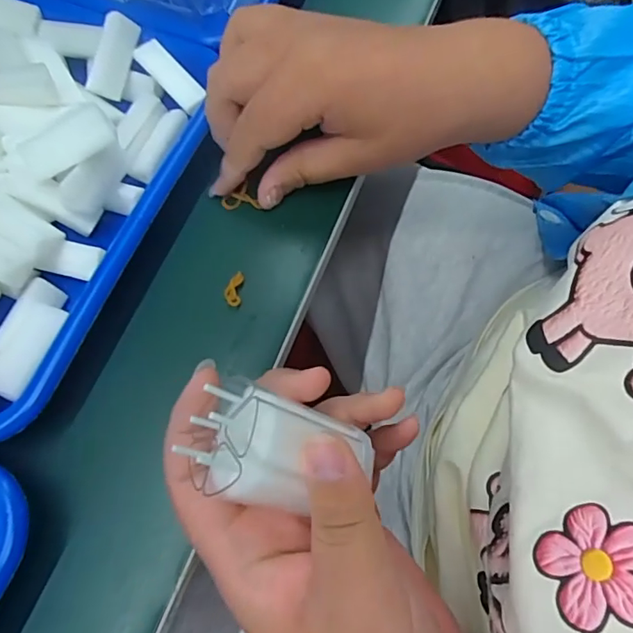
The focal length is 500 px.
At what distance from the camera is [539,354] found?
200mm

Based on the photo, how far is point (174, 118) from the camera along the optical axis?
0.940ft

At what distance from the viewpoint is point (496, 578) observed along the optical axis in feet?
0.65

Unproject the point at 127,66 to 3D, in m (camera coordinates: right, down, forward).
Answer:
(-0.113, -0.150, 0.297)

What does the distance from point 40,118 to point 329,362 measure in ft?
1.04

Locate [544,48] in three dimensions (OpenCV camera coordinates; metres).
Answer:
(0.121, -0.142, 0.263)

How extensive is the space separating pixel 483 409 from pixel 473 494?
50mm

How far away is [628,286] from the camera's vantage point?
179 millimetres

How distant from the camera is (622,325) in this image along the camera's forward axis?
0.18 metres

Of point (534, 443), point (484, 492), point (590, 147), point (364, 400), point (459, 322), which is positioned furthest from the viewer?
point (459, 322)

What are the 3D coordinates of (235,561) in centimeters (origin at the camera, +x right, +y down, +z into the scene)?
(-2.9, 8.7, 17.6)

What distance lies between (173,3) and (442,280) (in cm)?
27.9

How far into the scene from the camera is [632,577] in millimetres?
147

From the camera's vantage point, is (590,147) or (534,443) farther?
(590,147)

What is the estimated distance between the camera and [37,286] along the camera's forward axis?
242mm

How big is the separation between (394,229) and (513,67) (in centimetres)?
19.0

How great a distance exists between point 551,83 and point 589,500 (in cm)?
21.2

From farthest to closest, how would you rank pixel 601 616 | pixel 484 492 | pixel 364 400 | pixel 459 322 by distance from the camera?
1. pixel 459 322
2. pixel 484 492
3. pixel 364 400
4. pixel 601 616

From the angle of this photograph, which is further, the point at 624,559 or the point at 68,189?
the point at 68,189

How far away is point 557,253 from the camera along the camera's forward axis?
393 mm

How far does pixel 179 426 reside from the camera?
186 millimetres

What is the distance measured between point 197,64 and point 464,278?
0.828ft

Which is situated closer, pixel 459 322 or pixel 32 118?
pixel 32 118
